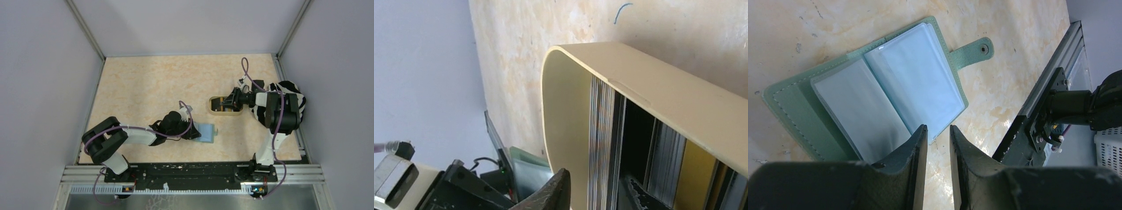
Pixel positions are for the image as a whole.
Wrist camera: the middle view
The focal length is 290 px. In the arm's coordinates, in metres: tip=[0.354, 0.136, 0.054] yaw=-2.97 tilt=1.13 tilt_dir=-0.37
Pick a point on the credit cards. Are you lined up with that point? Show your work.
Credit cards: at (601, 147)
Spot straight below the gripper: (607, 168)
Offset right in the picture ≈ -0.008 m
Offset up in the picture ≈ 0.008 m
Picture right, in the arm's axes = (cos(yaw), sin(yaw)) = (cos(-2.97), sin(-2.97)) = (-0.985, -0.171)
Picture up, in the arm's axes = (-sin(yaw), cos(yaw)) = (0.171, -0.985)
Move = offset right · picture right + offset up · picture up = -0.008 · (-0.985, -0.171) + 0.008 · (0.171, -0.985) = (0.009, -0.007) m
New position = tip + move = (0.354, 0.136) + (0.009, -0.007) = (0.363, 0.129) m
Distance to move = √(0.009² + (-0.007)²) = 0.011 m
Lined up (within 0.02 m)? 0.011 < 0.02, so yes
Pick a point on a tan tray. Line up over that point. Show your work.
Tan tray: at (732, 132)
Spot straight below the gripper: (607, 168)
Offset right in the picture ≈ 0.070 m
Offset up in the picture ≈ 0.046 m
Picture right, in the arm's axes = (cos(yaw), sin(yaw)) = (cos(-2.97), sin(-2.97)) = (-0.985, -0.171)
Picture up, in the arm's axes = (-sin(yaw), cos(yaw)) = (0.171, -0.985)
Move = offset right · picture right + offset up · picture up = 0.070 · (-0.985, -0.171) + 0.046 · (0.171, -0.985) = (-0.061, -0.057) m
New position = tip + move = (0.354, 0.136) + (-0.061, -0.057) = (0.293, 0.079) m
Distance to move = √((-0.061)² + (-0.057)²) = 0.083 m
Lined up before moving (within 0.02 m)? 0.083 ≥ 0.02, so no
